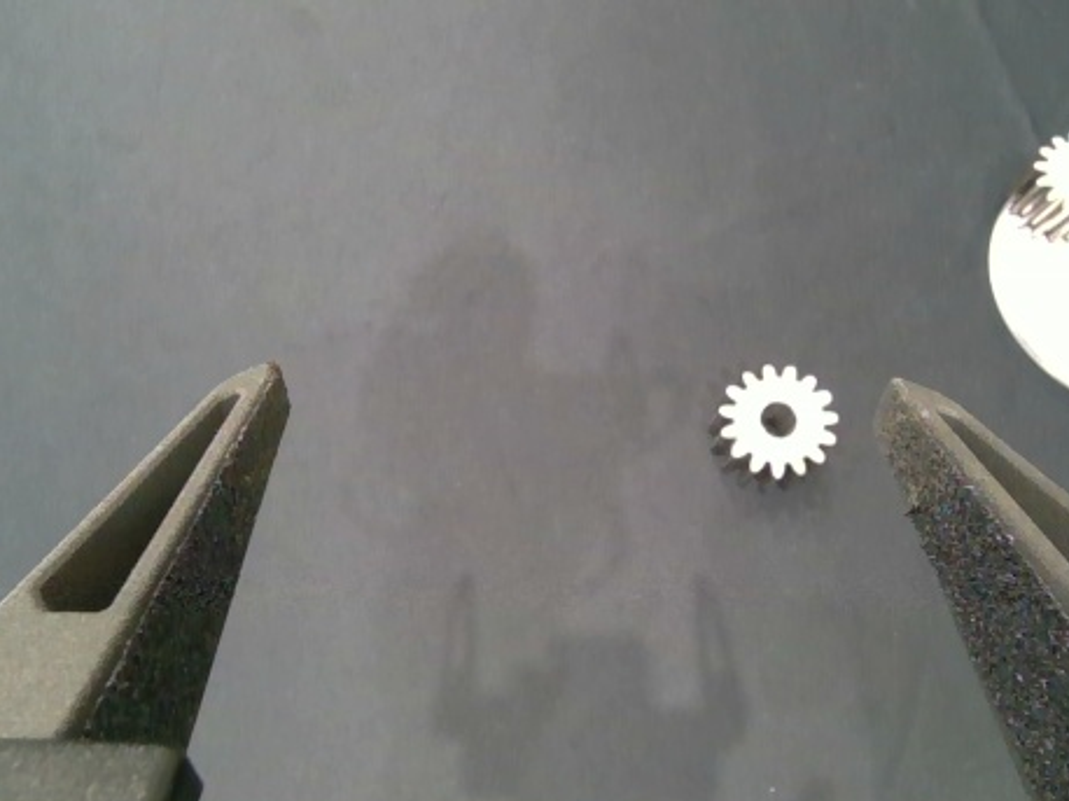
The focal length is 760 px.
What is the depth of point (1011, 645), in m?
0.09
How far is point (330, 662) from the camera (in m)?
0.34
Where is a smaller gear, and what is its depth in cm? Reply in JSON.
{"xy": [778, 435], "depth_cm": 34.5}
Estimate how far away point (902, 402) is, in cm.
11.7
